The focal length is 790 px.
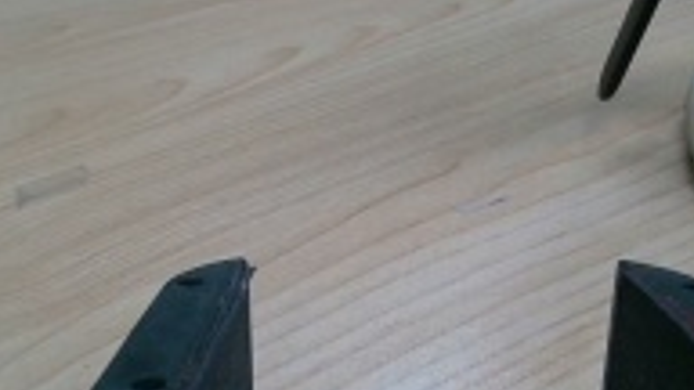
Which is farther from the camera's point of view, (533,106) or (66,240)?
(533,106)

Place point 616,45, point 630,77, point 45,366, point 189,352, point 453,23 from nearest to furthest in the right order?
1. point 189,352
2. point 45,366
3. point 616,45
4. point 630,77
5. point 453,23

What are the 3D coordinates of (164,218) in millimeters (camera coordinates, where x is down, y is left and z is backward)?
(7, 51, -221)

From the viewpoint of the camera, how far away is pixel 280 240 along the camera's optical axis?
0.216 m

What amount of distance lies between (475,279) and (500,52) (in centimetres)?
13.8

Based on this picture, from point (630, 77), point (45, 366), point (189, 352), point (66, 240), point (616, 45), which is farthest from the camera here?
point (630, 77)

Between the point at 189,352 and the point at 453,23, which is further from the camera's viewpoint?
the point at 453,23

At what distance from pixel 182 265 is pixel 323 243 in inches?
1.50

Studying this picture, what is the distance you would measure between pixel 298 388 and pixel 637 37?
0.146m

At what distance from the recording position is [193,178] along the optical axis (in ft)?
0.778

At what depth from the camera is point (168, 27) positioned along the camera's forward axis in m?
0.319

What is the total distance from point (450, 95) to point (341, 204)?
0.253ft

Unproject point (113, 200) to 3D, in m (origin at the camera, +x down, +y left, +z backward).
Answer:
(0.002, 0.067, -0.227)

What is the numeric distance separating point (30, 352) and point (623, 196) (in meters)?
0.173

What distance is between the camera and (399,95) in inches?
11.18

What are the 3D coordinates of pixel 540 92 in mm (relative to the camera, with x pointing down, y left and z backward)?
(-37, -71, -292)

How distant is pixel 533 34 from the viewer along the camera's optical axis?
33.2cm

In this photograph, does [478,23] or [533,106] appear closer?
[533,106]

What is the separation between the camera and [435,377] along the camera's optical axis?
17.8cm

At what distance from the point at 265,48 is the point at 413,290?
0.466 feet

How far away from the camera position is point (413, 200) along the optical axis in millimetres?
233

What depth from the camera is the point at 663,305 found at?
86 mm

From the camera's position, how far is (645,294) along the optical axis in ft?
0.295
